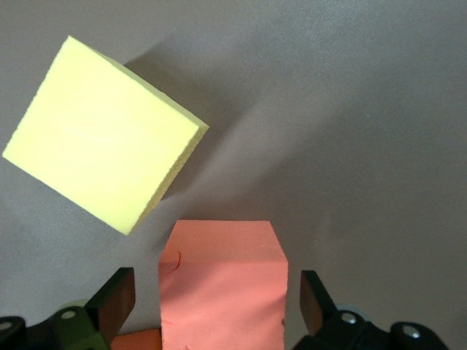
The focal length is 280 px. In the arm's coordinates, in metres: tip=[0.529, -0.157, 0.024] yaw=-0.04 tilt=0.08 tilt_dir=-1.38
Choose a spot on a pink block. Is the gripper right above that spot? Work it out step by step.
Pink block: at (222, 269)
Spot straight below the gripper: (218, 284)
Error right in the picture ≈ 0.004 m
Error up in the picture ≈ 0.023 m
Picture right, in the arm's axes = (cos(yaw), sin(yaw)) = (cos(-0.04), sin(-0.04)) = (0.999, -0.040)
Picture up, in the arm's axes = (-sin(yaw), cos(yaw)) = (0.040, 0.999)
Move = error right × picture right + error up × picture up = 0.004 × (0.999, -0.040) + 0.023 × (0.040, 0.999) = (0.005, 0.023) m
New position = tip + move = (0.529, -0.157) + (0.005, 0.023) = (0.534, -0.134) m
Length of the move = √(0.005² + 0.023²) = 0.024 m
Lined up (within 0.02 m)? 0.024 ≥ 0.02, so no
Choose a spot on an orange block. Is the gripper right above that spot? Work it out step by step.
Orange block: at (147, 339)
Spot straight below the gripper: (218, 284)
Error right in the picture ≈ -0.054 m
Error up in the picture ≈ -0.056 m
Picture right, in the arm's axes = (cos(yaw), sin(yaw)) = (cos(-0.04), sin(-0.04)) = (0.999, -0.040)
Picture up, in the arm's axes = (-sin(yaw), cos(yaw)) = (0.040, 0.999)
Move = error right × picture right + error up × picture up = -0.054 × (0.999, -0.040) + (-0.056) × (0.040, 0.999) = (-0.056, -0.054) m
New position = tip + move = (0.529, -0.157) + (-0.056, -0.054) = (0.473, -0.211) m
Length of the move = √((-0.056)² + (-0.054)²) = 0.078 m
Lined up (within 0.02 m)? 0.078 ≥ 0.02, so no
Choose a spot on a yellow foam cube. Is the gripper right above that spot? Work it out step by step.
Yellow foam cube: at (99, 135)
Spot straight below the gripper: (218, 284)
Error right in the picture ≈ -0.047 m
Error up in the picture ≈ 0.087 m
Picture right, in the arm's axes = (cos(yaw), sin(yaw)) = (cos(-0.04), sin(-0.04)) = (0.999, -0.040)
Picture up, in the arm's axes = (-sin(yaw), cos(yaw)) = (0.040, 0.999)
Move = error right × picture right + error up × picture up = -0.047 × (0.999, -0.040) + 0.087 × (0.040, 0.999) = (-0.043, 0.089) m
New position = tip + move = (0.529, -0.157) + (-0.043, 0.089) = (0.486, -0.068) m
Length of the move = √((-0.043)² + 0.089²) = 0.099 m
Lined up (within 0.02 m)? 0.099 ≥ 0.02, so no
